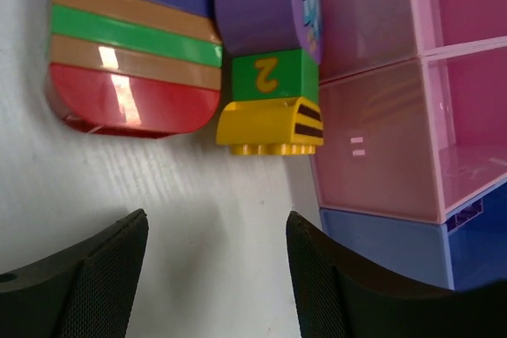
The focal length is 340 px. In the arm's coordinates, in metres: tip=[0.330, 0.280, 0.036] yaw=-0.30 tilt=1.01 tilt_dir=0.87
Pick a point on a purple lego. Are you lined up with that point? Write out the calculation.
Purple lego: at (268, 10)
Spot straight below the gripper: (190, 214)
Gap right in the image ≈ 0.006 m
Gap up in the image ≈ 0.080 m
Image right, in the arm's axes = (cos(yaw), sin(yaw)) = (cos(-0.30), sin(-0.30)) = (0.955, -0.296)
Image up, in the arm's axes = (-sin(yaw), cos(yaw)) = (0.296, 0.955)
Move = gap right * image right + gap up * image up = 0.006 * (0.955, -0.296) + 0.080 * (0.296, 0.955) = (0.029, 0.075) m
New position = tip + move = (0.330, 0.280) + (0.029, 0.075) = (0.359, 0.355) m
Distance to move = sqrt(0.029^2 + 0.075^2) = 0.080 m
Lined up (within 0.02 m)? 0.080 >= 0.02, so no
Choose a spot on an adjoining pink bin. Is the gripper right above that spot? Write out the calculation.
Adjoining pink bin: at (415, 134)
Spot straight below the gripper: (190, 214)
Gap right in the image ≈ 0.076 m
Gap up in the image ≈ 0.037 m
Image right, in the arm's axes = (cos(yaw), sin(yaw)) = (cos(-0.30), sin(-0.30)) = (0.955, -0.296)
Image up, in the arm's axes = (-sin(yaw), cos(yaw)) = (0.296, 0.955)
Move = gap right * image right + gap up * image up = 0.076 * (0.955, -0.296) + 0.037 * (0.296, 0.955) = (0.084, 0.013) m
New position = tip + move = (0.330, 0.280) + (0.084, 0.013) = (0.414, 0.293) m
Distance to move = sqrt(0.084^2 + 0.013^2) = 0.085 m
Lined up (within 0.02 m)? 0.085 >= 0.02, so no
